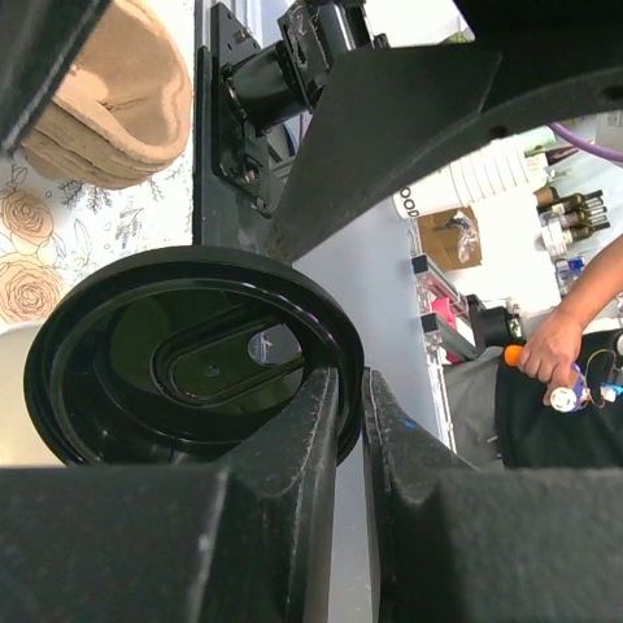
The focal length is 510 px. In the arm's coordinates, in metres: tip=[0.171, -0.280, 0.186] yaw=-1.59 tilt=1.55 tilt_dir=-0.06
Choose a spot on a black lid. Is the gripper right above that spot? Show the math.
Black lid: at (181, 347)
Where the gripper would land: (6, 471)
Offset right in the picture ≈ -0.030 m, after correcting for the viewing angle (in raw pixels, the point is right of the landing spot)
Offset up in the picture ≈ 0.005 m
Picture right, in the arm's axes = (cos(yaw), sin(yaw)) = (cos(-1.59), sin(-1.59)) = (-0.019, -1.000)
Picture up, in the arm's axes = (-sin(yaw), cos(yaw)) = (1.000, -0.019)
Move = offset right * picture right + offset up * picture up = -0.030 * (-0.019, -1.000) + 0.005 * (1.000, -0.019) = (0.006, 0.030) m
New position = tip + move = (0.171, -0.280) + (0.006, 0.030) = (0.177, -0.250) m
Distance to move = sqrt(0.006^2 + 0.030^2) = 0.031 m
Lined up (within 0.02 m)? 0.031 >= 0.02, so no
